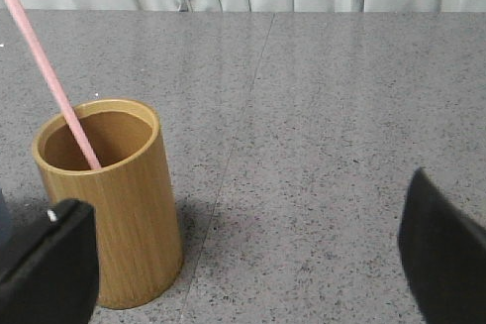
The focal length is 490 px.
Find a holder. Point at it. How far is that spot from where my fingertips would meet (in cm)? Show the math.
Where the fingertips would meet: pixel (247, 230), depth ≈ 11.7 cm
Holder: pixel (111, 198), depth ≈ 30.0 cm
Forward = object depth − fingertip depth = 30.0 − 11.7 = 18.3 cm
Right of the fingertips ≈ -7.9 cm
Down from the fingertips ≈ 3.0 cm
Total distance = √(forward² + right² + down²) = √(18.3² + (-7.9)² + 3.0²) = 20.2 cm
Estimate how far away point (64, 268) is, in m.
0.098
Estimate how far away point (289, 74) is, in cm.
61.8
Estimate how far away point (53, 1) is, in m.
0.864
